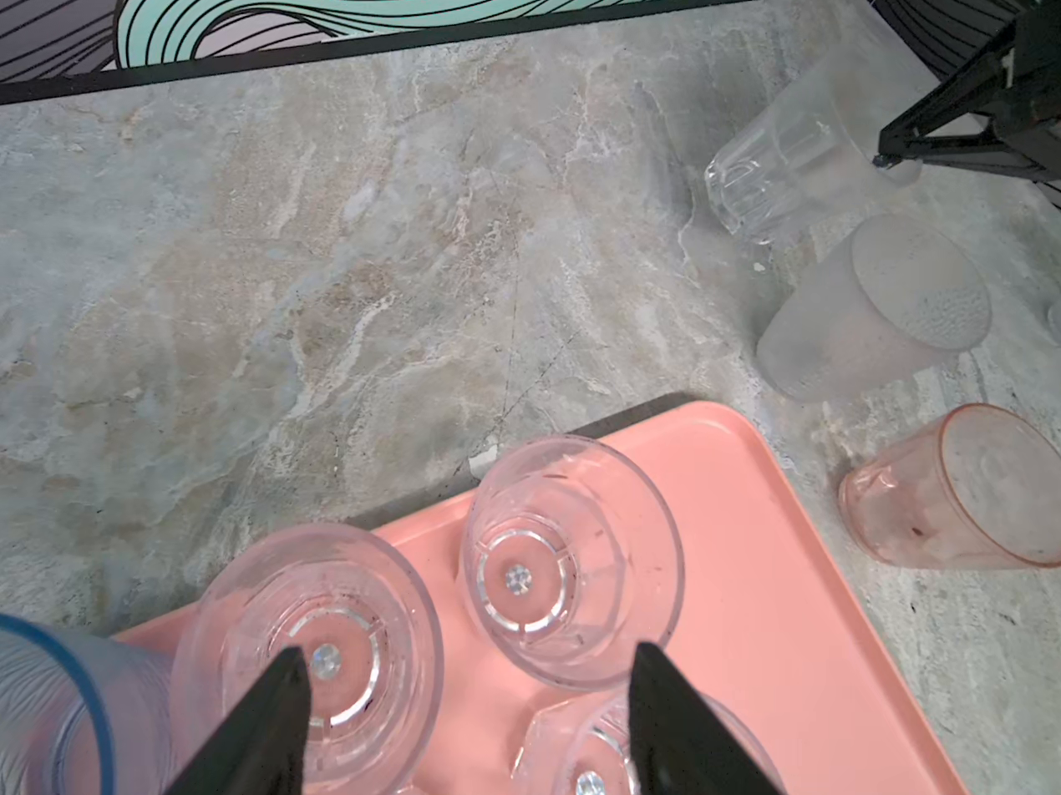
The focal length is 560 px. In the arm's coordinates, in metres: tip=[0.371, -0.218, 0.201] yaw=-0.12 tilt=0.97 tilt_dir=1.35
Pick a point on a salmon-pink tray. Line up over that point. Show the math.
Salmon-pink tray: at (779, 646)
Spot straight below the gripper: (409, 662)
Error right in the picture ≈ 0.191 m
Error up in the picture ≈ 0.006 m
Picture right, in the arm's axes = (cos(yaw), sin(yaw)) = (cos(-0.12), sin(-0.12)) = (0.993, -0.120)
Picture up, in the arm's axes = (-sin(yaw), cos(yaw)) = (0.120, 0.993)
Move = error right × picture right + error up × picture up = 0.191 × (0.993, -0.120) + 0.006 × (0.120, 0.993) = (0.190, -0.017) m
Goal = tip + move = (0.371, -0.218) + (0.190, -0.017) = (0.561, -0.235) m
Distance to move = √(0.190² + (-0.017)²) = 0.191 m
Already lined up (within 0.02 m)? 0.191 ≥ 0.02, so no
